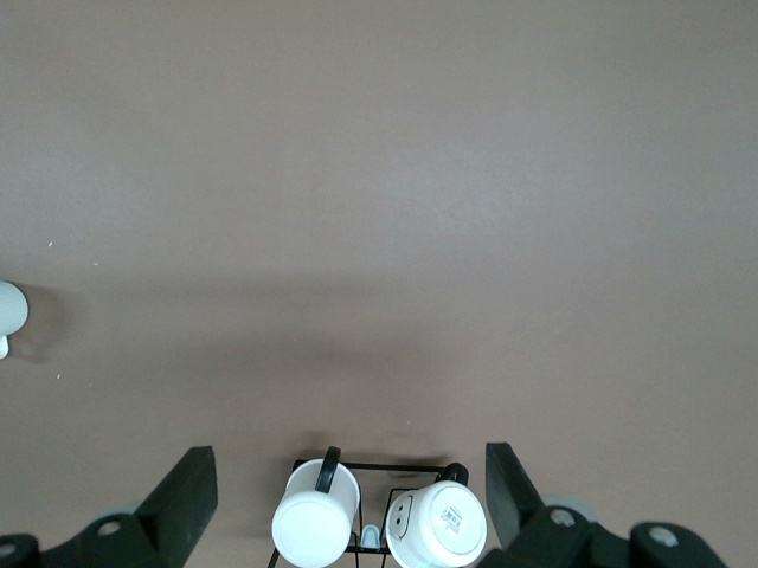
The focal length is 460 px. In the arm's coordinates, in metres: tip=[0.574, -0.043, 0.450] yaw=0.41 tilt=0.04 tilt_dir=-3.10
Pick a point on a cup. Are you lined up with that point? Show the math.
Cup: at (312, 525)
Where the gripper would land: (384, 296)
Gap right in the image: about -0.078 m
Gap up in the image: about -0.230 m
Image right, in the arm's axes = (cos(yaw), sin(yaw)) = (cos(0.41), sin(0.41)) = (0.917, 0.399)
Image up, in the arm's axes = (-sin(yaw), cos(yaw)) = (-0.399, 0.917)
Move = gap right * image right + gap up * image up = -0.078 * (0.917, 0.399) + (-0.230) * (-0.399, 0.917) = (0.020, -0.242) m
Goal = tip + move = (0.574, -0.043) + (0.020, -0.242) = (0.594, -0.285) m
Distance to move = sqrt(0.020^2 + (-0.242)^2) = 0.243 m
Lined up (within 0.02 m)? 0.243 >= 0.02, so no
